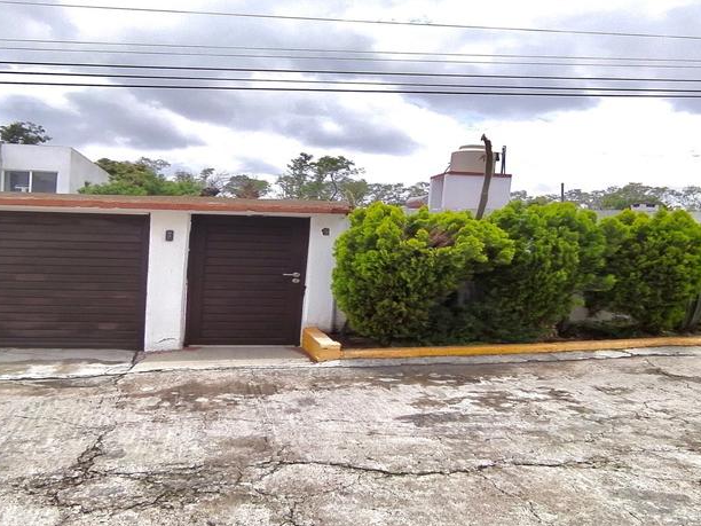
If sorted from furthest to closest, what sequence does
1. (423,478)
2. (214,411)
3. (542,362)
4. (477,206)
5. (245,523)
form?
(477,206), (542,362), (214,411), (423,478), (245,523)

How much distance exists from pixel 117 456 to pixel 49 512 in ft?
2.41

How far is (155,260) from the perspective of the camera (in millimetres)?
6601

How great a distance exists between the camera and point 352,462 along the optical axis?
3.39 meters

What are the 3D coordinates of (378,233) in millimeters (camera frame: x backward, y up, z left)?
(-6064, 330, -294)

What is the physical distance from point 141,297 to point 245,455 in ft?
12.9

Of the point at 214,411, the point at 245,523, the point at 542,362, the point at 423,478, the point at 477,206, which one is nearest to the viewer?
the point at 245,523

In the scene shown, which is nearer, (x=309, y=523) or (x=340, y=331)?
(x=309, y=523)

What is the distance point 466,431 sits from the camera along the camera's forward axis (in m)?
3.99

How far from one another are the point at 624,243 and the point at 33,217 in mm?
7328

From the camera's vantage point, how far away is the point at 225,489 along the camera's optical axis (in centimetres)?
299

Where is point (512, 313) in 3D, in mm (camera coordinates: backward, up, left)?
(-6680, -615, -1948)

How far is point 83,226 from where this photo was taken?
6.57 meters

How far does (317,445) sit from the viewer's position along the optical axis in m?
3.68

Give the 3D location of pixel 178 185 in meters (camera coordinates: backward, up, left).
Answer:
(-21.35, 3.10, 6.92)

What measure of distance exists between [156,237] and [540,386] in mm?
4658

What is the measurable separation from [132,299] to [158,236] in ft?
2.98

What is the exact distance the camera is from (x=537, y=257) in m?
6.32

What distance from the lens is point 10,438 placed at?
367 cm

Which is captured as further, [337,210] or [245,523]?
[337,210]

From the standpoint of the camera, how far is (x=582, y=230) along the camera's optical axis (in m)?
6.67

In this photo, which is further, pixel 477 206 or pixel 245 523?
pixel 477 206

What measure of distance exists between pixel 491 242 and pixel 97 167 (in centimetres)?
2406
